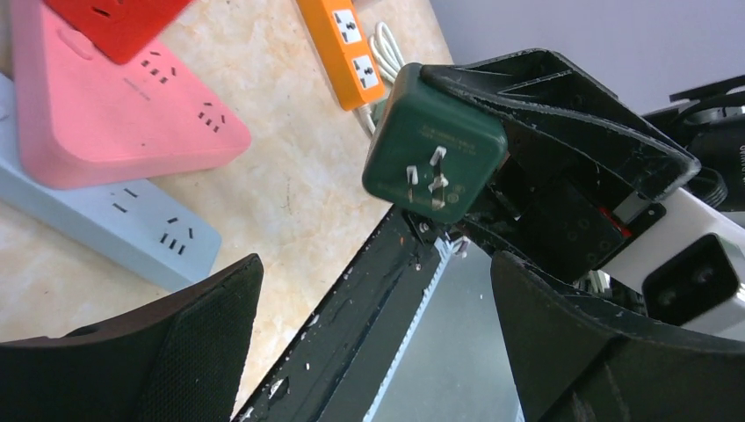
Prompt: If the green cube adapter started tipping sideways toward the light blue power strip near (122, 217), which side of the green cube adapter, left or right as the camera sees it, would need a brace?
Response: left

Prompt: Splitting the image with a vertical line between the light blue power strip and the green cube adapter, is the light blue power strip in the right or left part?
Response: left

